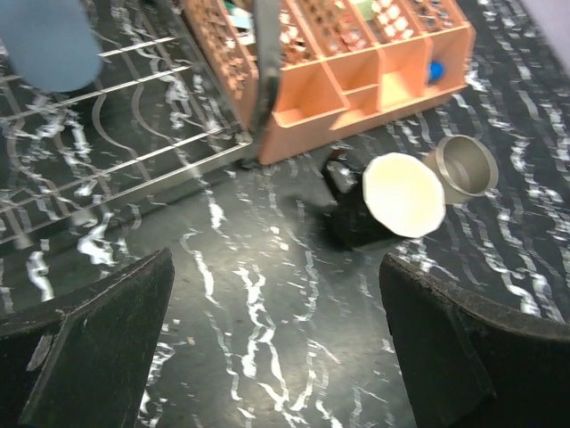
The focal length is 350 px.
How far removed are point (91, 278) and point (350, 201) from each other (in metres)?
0.265

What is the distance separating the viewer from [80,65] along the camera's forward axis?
0.322 m

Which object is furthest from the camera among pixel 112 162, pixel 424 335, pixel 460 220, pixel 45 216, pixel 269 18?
pixel 460 220

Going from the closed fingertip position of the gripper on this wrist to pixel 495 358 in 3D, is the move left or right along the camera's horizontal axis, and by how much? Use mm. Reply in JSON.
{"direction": "right", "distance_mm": 45}

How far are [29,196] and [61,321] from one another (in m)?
0.336

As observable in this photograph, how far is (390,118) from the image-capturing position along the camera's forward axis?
476mm

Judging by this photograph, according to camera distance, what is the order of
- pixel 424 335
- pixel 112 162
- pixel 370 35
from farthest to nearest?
pixel 370 35 > pixel 112 162 > pixel 424 335

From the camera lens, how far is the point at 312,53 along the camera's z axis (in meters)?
0.386

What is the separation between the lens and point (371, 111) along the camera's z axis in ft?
1.490

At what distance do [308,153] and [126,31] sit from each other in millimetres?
270

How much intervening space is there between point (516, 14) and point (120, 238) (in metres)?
0.793

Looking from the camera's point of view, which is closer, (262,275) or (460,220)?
(262,275)

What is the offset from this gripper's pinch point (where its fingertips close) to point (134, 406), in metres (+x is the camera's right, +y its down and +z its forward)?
(-0.045, 0.043, -0.037)

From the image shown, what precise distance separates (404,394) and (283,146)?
1.008 feet

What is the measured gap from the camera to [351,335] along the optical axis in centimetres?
38.9

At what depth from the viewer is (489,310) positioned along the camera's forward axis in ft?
0.280

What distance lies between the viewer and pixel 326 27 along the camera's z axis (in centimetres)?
46.9

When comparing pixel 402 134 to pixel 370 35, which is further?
pixel 402 134

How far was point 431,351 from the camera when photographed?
0.097 m

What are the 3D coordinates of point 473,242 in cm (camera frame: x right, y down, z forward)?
(26.5, 3.6, 47.1)

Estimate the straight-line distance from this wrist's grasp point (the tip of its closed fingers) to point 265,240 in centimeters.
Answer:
24.6

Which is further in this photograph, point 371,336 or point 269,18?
point 371,336

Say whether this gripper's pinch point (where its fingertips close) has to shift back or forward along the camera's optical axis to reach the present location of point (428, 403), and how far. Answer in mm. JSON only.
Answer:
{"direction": "back", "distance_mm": 51}

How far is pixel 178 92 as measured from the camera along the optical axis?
0.420 metres

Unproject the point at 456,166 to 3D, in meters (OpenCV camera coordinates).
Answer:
(0.221, -0.062, 0.430)

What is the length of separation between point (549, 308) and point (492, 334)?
53.0cm

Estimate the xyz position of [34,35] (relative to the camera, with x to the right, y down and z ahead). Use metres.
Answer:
(-0.198, -0.147, 0.280)
